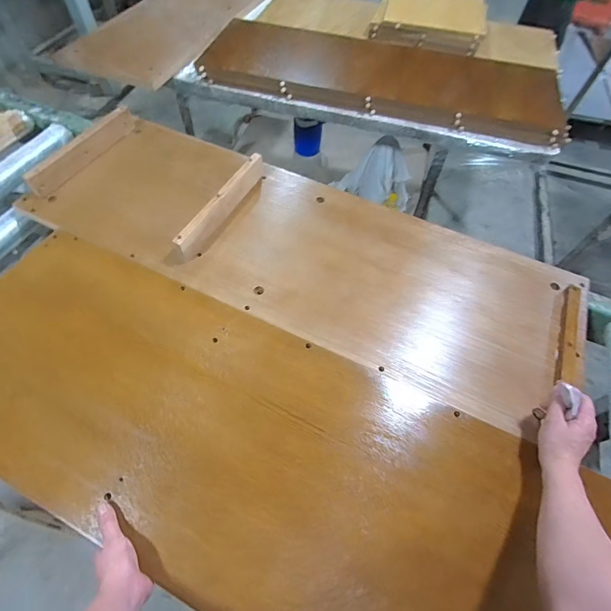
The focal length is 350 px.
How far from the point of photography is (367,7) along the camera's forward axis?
1475 mm

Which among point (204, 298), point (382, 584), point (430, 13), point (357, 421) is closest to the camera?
point (382, 584)

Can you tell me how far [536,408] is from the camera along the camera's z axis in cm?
59.2

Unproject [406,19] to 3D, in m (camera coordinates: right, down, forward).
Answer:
(0.344, -0.975, 1.207)

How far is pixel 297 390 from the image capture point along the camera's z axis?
58.8 centimetres

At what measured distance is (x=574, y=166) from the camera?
2.27 m

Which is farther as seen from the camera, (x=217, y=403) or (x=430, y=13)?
(x=430, y=13)

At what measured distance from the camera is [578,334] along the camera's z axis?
656 millimetres

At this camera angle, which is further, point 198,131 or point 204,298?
point 198,131

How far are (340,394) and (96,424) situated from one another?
0.39m

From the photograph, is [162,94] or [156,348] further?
[162,94]

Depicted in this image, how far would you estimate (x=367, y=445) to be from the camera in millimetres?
547

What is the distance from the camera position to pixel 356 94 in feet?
3.41

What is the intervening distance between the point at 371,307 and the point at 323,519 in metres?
0.37

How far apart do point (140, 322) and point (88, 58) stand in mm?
1089

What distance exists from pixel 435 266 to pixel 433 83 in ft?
2.30

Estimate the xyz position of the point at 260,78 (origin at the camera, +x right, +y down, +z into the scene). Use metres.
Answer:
(-0.140, -0.703, 1.097)

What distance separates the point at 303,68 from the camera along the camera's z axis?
1.11m

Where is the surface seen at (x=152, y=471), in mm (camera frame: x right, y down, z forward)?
(-225, 245, 522)

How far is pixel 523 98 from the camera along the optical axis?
101.9 centimetres

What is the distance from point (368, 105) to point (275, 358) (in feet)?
2.80

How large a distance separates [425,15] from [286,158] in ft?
2.80

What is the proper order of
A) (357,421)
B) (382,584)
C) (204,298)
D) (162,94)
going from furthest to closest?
(162,94)
(204,298)
(357,421)
(382,584)
